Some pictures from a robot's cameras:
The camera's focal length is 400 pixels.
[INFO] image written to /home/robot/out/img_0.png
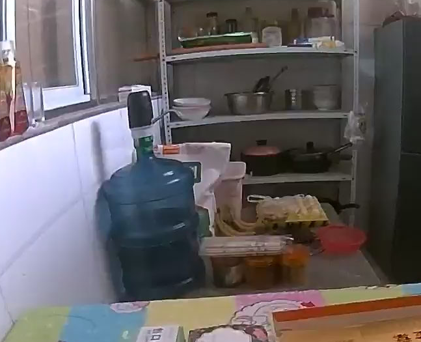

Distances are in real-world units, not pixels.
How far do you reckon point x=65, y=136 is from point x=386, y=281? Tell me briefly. Around 191 cm, point to point.
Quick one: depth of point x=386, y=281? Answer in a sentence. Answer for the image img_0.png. The depth is 207 cm.
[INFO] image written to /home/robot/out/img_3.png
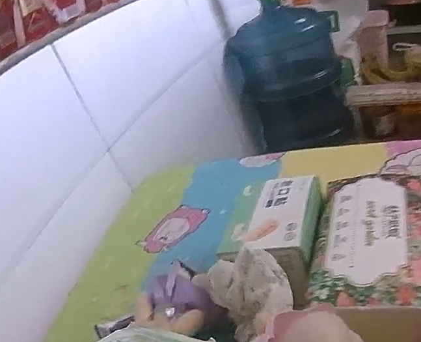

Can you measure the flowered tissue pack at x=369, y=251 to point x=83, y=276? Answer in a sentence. My estimate is 36 cm.
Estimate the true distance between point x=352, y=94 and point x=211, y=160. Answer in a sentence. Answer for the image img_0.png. I'd say 98 cm.
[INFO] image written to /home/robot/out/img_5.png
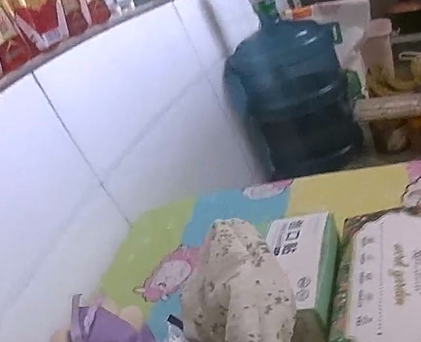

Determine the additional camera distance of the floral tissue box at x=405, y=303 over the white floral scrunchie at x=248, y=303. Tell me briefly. About 7 cm.
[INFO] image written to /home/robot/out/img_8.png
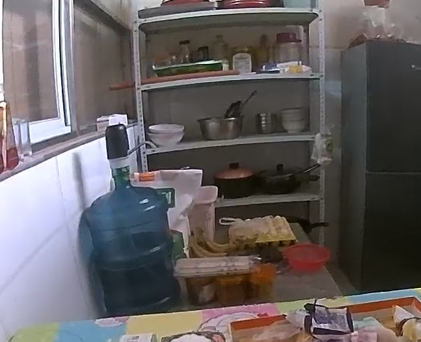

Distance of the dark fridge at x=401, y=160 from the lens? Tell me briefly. Approximately 202 cm.
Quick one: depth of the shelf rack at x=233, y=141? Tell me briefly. 221 cm or so.
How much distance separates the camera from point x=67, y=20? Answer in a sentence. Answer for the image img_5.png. It's roughly 54 cm from the lens.
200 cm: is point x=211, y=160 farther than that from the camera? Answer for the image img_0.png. No.
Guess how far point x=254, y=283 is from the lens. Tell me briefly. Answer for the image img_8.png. Looks like 121 cm.
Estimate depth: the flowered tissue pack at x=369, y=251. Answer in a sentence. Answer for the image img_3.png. I'd estimate 24 cm.
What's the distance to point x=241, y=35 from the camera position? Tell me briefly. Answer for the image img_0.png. Maybe 201 cm.
